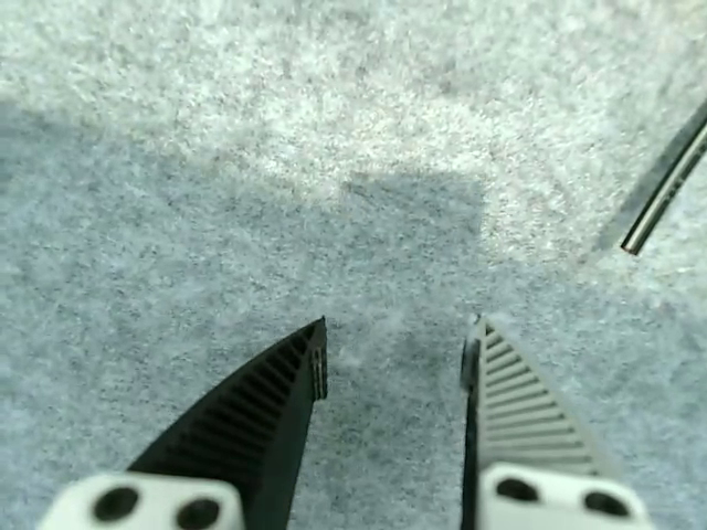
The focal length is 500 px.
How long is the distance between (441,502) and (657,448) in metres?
0.08

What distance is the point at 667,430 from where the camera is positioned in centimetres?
16.7

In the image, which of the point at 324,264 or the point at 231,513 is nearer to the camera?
the point at 231,513

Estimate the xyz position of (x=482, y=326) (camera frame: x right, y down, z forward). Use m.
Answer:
(0.030, 0.014, 0.117)

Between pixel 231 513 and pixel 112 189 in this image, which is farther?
pixel 112 189

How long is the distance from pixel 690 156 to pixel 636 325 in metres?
0.05

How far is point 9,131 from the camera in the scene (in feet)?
0.41

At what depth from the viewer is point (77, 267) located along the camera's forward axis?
0.14 metres

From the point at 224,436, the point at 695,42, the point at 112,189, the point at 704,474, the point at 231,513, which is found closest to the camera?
the point at 231,513

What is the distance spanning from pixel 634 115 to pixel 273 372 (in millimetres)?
103

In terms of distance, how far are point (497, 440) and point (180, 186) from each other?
0.322ft

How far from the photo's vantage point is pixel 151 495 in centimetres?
7.1

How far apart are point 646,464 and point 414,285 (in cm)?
11.1

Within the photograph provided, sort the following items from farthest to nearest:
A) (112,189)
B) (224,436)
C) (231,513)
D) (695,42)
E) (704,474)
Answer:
(704,474), (112,189), (695,42), (224,436), (231,513)

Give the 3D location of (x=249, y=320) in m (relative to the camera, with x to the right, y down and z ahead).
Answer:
(-0.032, 0.017, 0.151)

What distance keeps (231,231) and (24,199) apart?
5.6 centimetres

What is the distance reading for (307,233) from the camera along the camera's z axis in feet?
0.45

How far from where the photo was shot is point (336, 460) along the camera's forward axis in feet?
0.59

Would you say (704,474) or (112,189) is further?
(704,474)

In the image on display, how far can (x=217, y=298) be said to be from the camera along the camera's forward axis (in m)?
0.15

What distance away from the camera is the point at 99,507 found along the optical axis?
7.0 centimetres

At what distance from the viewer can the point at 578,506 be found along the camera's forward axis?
7.0 cm

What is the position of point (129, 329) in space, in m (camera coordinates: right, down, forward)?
(-0.069, 0.020, 0.154)
